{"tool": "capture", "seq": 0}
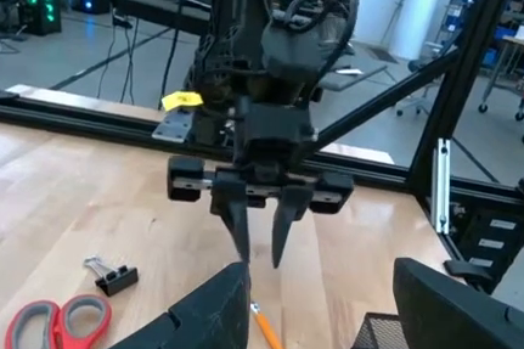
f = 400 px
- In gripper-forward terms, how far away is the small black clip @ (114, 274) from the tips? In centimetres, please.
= 22.2
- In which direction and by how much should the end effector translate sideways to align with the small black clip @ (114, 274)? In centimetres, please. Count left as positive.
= 16.6
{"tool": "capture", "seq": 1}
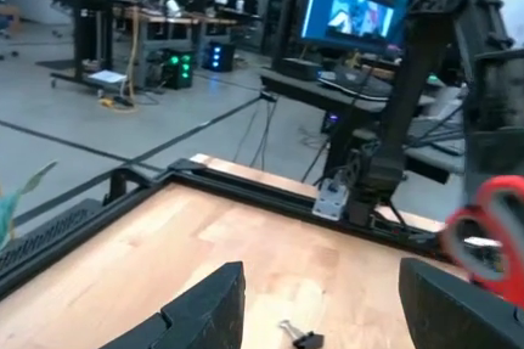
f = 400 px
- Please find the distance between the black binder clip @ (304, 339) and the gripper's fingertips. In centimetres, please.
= 36.7
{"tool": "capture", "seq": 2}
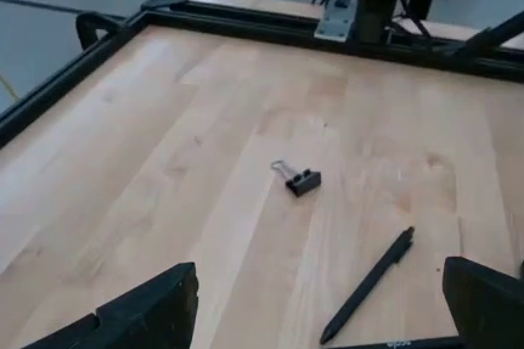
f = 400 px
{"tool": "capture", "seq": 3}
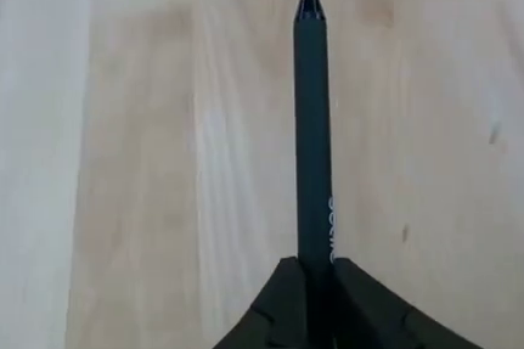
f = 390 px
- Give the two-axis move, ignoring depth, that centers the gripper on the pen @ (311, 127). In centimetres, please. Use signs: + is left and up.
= (0.3, 3.9)
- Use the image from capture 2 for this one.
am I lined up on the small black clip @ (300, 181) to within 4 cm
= nope
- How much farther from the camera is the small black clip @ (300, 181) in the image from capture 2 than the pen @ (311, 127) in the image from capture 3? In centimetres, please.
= 29.4
